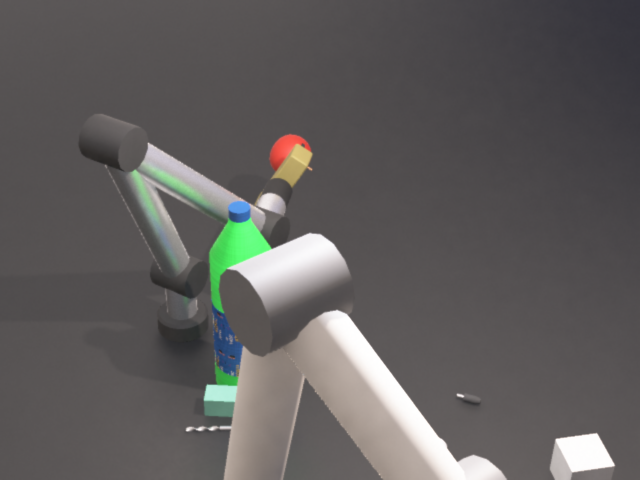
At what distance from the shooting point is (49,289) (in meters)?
1.812

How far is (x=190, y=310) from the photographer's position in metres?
1.694

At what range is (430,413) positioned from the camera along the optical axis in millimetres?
1587

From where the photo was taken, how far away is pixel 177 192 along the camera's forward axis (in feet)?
4.968

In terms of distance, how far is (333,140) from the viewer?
7.316ft

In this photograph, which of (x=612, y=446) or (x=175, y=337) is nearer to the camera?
(x=612, y=446)

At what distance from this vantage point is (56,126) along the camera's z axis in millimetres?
2259

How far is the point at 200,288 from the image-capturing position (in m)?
1.678

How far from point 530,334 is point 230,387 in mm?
499

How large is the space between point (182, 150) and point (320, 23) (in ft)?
2.252

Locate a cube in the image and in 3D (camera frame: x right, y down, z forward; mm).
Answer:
[581, 459], at (348, 292, 1438)

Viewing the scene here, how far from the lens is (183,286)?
1.637m

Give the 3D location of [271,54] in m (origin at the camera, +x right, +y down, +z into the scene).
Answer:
(-0.115, -0.439, 2.553)

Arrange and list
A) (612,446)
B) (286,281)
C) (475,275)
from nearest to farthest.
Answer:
(286,281)
(612,446)
(475,275)

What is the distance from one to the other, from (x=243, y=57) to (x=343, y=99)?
307 millimetres

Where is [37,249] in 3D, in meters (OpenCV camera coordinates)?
(-0.498, 0.017, 1.904)

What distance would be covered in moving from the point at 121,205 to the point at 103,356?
16.69 inches

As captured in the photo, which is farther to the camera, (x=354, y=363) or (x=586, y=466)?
(x=586, y=466)
